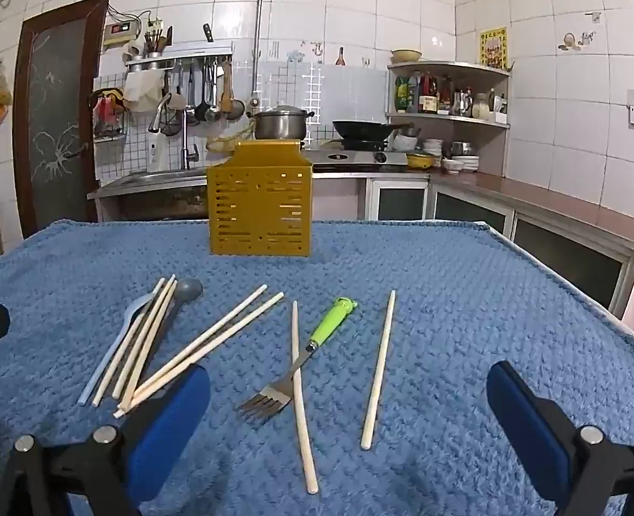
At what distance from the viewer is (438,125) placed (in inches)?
78.87

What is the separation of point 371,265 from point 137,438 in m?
0.42

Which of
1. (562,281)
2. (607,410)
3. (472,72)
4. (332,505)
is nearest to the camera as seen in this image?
(332,505)

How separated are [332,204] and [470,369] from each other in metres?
1.29

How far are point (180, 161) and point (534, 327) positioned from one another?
69.88 inches

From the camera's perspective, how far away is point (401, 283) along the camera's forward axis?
1.343 feet

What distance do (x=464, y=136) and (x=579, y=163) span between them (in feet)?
2.91

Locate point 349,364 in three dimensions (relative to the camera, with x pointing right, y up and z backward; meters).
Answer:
(0.026, -0.088, -0.265)

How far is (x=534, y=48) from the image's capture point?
1.26m

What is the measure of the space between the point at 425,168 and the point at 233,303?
1578 mm

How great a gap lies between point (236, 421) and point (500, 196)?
118.6cm

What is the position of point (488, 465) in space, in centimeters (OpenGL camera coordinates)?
(10.4, -13.0, -15.9)

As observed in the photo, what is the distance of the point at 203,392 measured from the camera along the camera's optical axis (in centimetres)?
10.0

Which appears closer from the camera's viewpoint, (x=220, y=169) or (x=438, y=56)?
(x=220, y=169)

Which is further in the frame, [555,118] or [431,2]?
[431,2]

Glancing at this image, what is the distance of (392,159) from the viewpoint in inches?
59.26

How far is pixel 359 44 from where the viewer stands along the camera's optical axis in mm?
1734

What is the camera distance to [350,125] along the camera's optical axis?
1.54 m

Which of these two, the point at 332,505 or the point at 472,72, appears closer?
the point at 332,505

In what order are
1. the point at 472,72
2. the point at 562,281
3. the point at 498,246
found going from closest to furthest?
the point at 562,281
the point at 498,246
the point at 472,72

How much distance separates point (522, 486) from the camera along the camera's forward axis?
138mm

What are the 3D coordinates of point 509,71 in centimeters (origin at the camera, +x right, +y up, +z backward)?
(108.8, 109.9, -148.0)

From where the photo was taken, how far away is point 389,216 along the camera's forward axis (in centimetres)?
153.4
